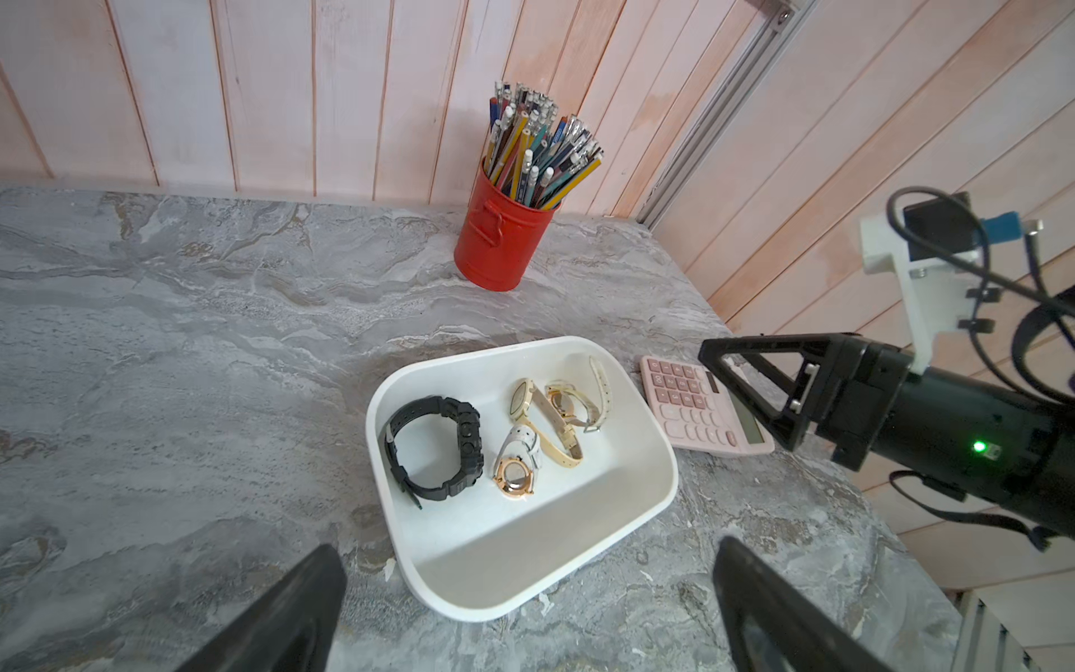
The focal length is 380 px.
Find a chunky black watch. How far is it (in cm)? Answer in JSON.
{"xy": [445, 407], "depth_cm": 30.5}
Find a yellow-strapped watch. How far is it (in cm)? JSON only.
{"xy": [528, 395], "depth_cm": 34.0}
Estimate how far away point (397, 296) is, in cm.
39.1
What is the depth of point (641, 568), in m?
0.327
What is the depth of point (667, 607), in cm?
31.6
